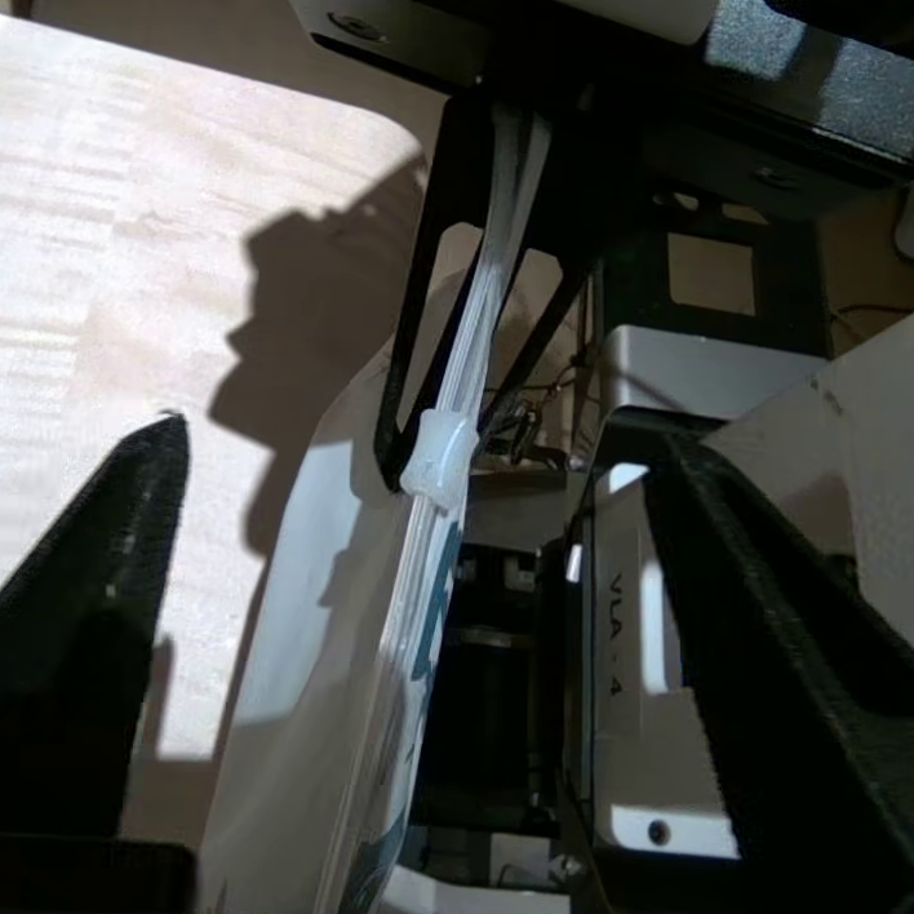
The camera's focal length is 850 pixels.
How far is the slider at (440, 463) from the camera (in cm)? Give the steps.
Physical size ≈ 1.2 cm
Endpoints: (428, 499), (458, 413)
Size in pixels = √((458 - 428)² + (499 - 413)²) = 91 px
Distance from the camera = focal length · physical size / size in pixels = 850 · 1.2 / 91 = 11.2 cm
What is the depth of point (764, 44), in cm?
14.3
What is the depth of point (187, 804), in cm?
26.7
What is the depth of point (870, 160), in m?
0.147
